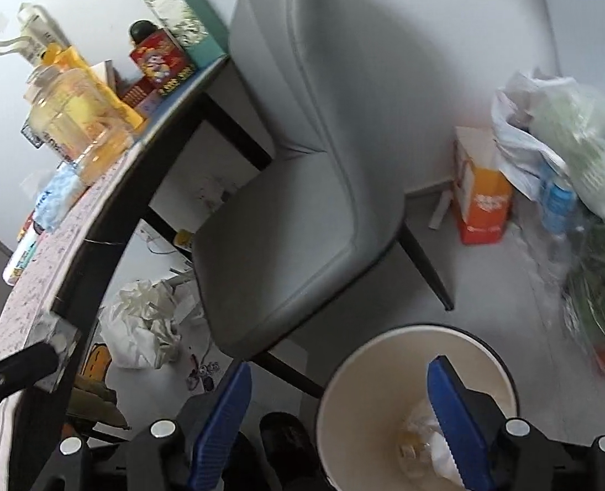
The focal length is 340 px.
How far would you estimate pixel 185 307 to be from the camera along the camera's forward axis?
56.69 inches

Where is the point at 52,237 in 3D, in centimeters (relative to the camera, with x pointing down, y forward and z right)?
(-2.5, 49.4, -45.5)

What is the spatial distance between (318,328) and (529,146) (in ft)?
2.537

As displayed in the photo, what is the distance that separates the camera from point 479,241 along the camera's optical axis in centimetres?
89.8

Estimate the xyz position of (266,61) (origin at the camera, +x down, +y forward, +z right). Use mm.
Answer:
(-412, 679, -90)

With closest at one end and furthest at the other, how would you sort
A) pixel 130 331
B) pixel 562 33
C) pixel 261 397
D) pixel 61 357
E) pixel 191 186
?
pixel 61 357 < pixel 562 33 < pixel 261 397 < pixel 191 186 < pixel 130 331

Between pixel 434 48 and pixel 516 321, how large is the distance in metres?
0.736

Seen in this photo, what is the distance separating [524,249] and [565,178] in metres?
0.407

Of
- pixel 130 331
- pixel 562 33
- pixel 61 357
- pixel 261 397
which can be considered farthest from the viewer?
pixel 130 331

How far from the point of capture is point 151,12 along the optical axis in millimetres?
686

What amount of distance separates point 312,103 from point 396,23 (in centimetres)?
50.9

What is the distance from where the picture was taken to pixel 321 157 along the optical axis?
2.520ft

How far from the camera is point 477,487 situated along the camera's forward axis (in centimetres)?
5.8

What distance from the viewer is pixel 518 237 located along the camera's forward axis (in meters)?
0.861

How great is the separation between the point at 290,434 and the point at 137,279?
1.125m

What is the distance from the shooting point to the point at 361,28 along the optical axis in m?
0.705

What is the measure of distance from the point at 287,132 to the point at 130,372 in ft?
4.351

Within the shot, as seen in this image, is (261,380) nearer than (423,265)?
No

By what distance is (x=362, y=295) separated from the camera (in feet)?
3.315

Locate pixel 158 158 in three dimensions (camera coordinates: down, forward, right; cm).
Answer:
(-12.7, 44.9, -20.9)

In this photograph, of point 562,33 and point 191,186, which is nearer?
point 562,33

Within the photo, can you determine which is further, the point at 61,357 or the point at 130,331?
the point at 130,331

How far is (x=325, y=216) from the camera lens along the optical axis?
0.617 m
